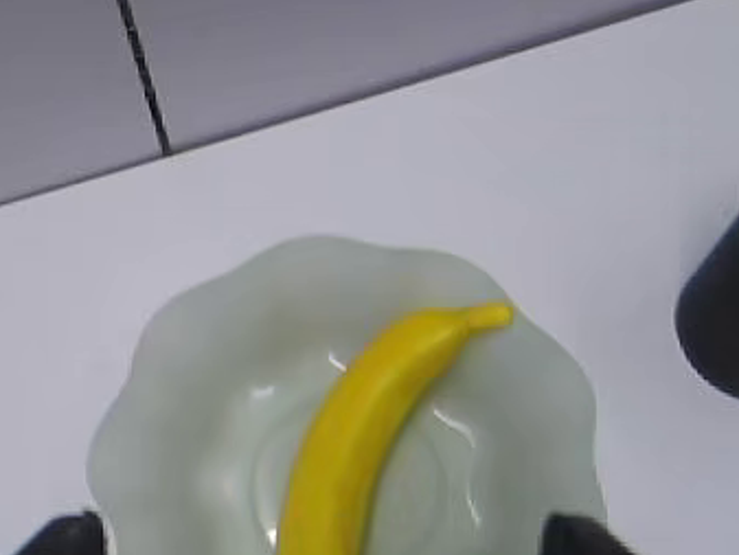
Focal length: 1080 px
**Question:** Is the banana seen at column 347, row 477 further back in the scene than the surface at column 641, row 110?
**Answer:** Nope.

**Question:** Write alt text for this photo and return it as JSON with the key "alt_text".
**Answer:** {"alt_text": "A yellow banana in a pale, wavy-edged bowl on a white surface, with part of a dark object at the right edge."}

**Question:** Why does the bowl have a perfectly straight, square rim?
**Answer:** The bowl's rim isn't straight or square; it is rounded and wavy.

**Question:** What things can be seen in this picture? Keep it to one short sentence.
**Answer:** There is a banana, a pale bowl, a white surface, part of a dark object on the right, and dark gripper tips at the bottom.

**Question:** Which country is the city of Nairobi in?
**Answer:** Nairobi is in Kenya.

